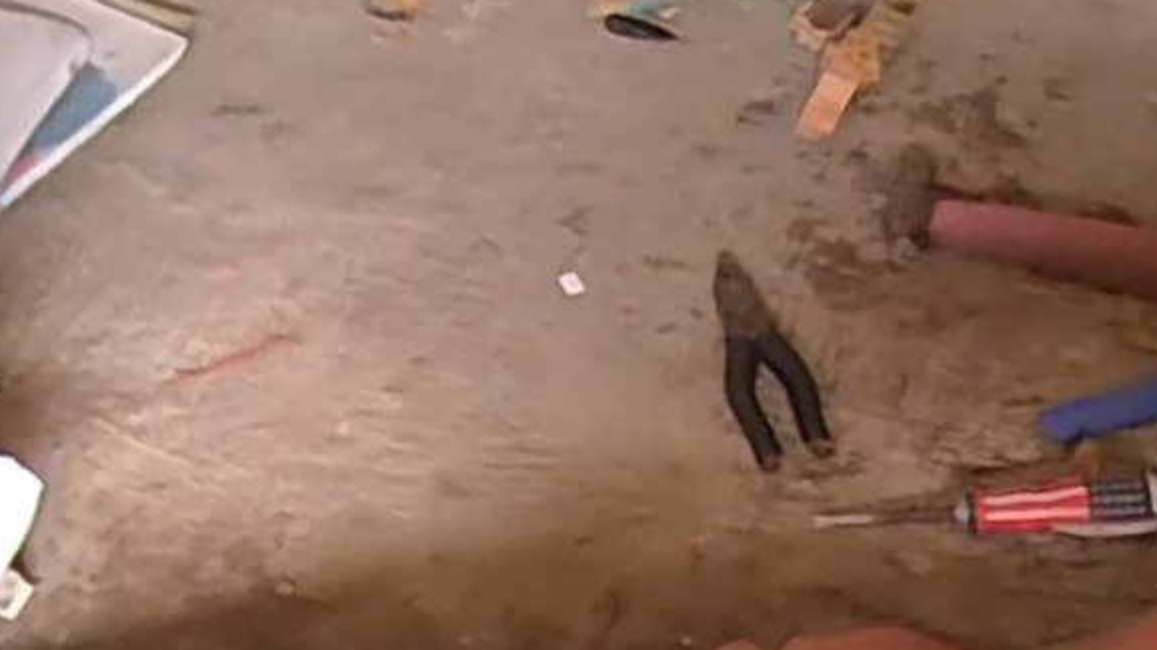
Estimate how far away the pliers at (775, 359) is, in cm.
84.5
